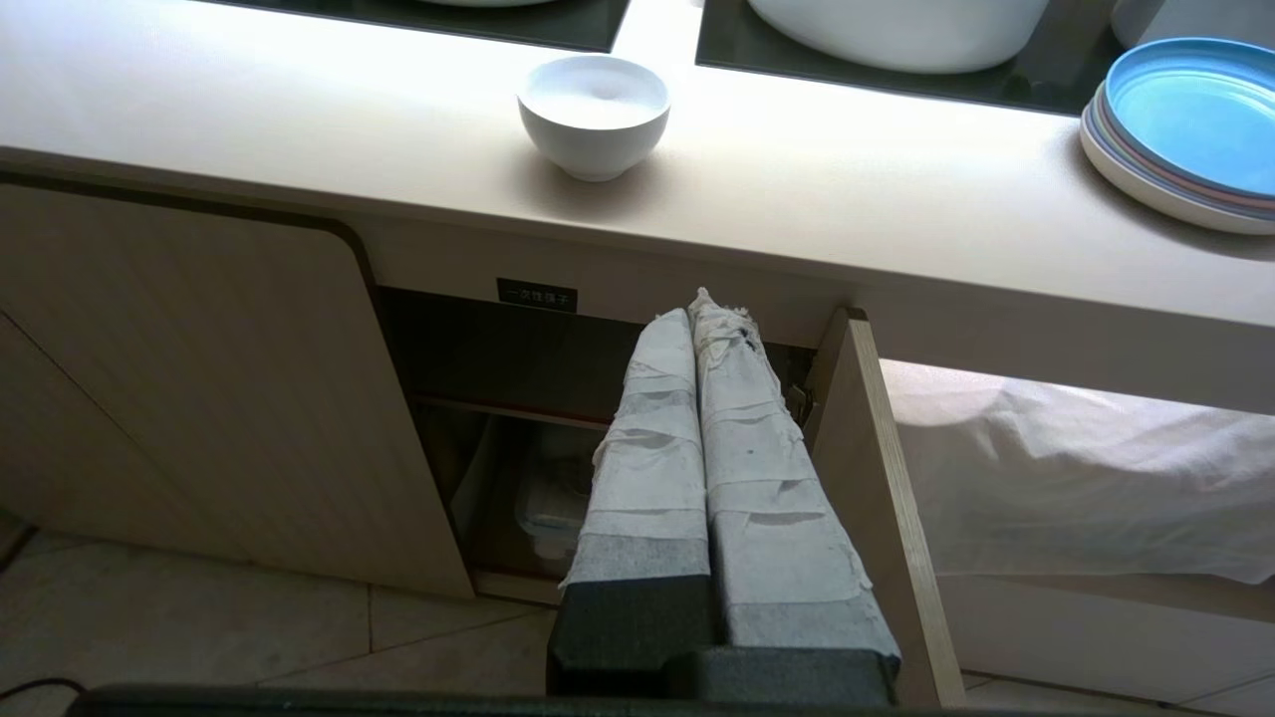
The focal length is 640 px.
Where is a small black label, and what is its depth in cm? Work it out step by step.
Position in the image: (520, 292)
Endpoints: (498, 289), (577, 301)
Size in the image = sqrt((577 - 498)^2 + (301 - 289)^2) = 80 px
Actual size: about 6.8 cm
Depth = focal length * actual size / size in the image = 640 * 6.8 / 80 = 54.4 cm
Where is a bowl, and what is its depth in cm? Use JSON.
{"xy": [591, 98], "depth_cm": 52.3}
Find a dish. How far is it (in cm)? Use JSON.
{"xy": [1188, 91], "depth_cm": 58.3}
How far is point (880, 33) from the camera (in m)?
0.63
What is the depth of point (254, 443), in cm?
79.2
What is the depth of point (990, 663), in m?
1.12
